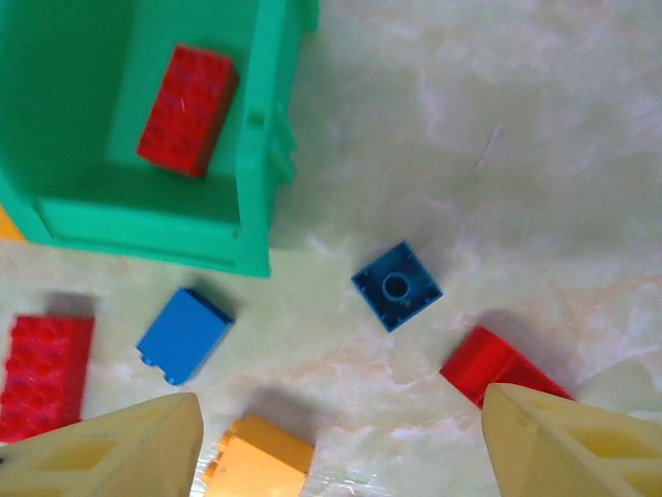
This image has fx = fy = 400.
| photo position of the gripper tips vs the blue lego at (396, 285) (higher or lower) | Lower. |
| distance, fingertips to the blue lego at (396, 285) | 10.8 centimeters. |
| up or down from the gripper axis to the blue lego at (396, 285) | Down. |
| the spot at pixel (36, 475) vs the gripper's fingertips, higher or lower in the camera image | Lower. |
